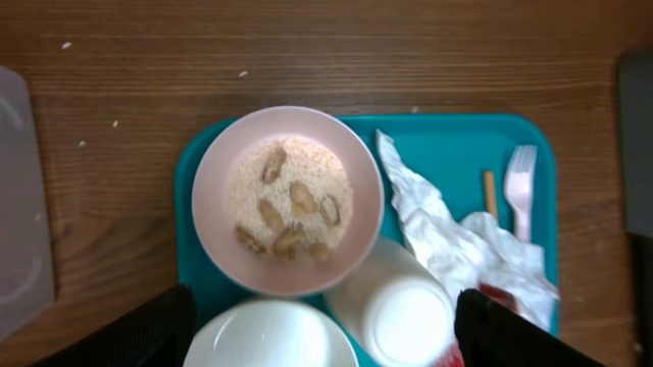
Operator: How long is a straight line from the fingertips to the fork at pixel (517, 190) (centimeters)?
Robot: I'd put it at 24.9 centimeters.
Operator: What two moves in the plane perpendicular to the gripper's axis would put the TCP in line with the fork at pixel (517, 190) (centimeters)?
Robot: In the gripper's frame, pointing the fingers straight at the fork at pixel (517, 190) calls for a shift of 16.2 centimeters right and 5.6 centimeters down.
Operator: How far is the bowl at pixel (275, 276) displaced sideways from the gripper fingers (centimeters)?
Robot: Looks like 3.5 centimeters left.
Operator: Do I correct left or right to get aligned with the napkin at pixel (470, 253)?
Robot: I'd say right.
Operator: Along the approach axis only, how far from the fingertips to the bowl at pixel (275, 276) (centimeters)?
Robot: Roughly 10.3 centimeters.
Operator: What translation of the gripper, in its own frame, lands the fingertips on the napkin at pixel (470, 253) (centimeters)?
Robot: Move the gripper 11.0 centimeters right, 8.7 centimeters down and 13.4 centimeters forward.
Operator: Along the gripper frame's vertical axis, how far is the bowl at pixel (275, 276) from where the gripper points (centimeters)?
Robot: The TCP, moving up or down in the gripper's own frame to center on the bowl at pixel (275, 276), needs to go 8.3 centimeters down.
